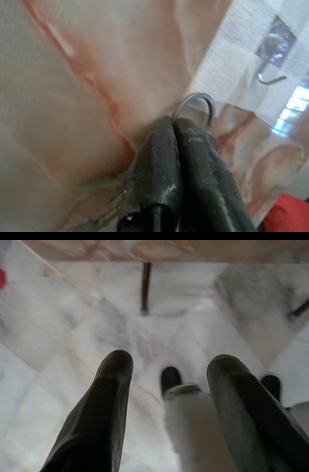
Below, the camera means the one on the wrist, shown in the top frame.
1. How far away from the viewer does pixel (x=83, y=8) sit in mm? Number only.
70
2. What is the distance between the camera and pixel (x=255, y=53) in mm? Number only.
123
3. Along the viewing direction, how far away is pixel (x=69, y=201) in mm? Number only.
99
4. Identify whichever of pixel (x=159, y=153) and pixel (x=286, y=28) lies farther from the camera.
pixel (x=286, y=28)
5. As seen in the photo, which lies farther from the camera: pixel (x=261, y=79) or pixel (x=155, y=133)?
pixel (x=261, y=79)
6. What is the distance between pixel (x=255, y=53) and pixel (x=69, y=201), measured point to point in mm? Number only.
139
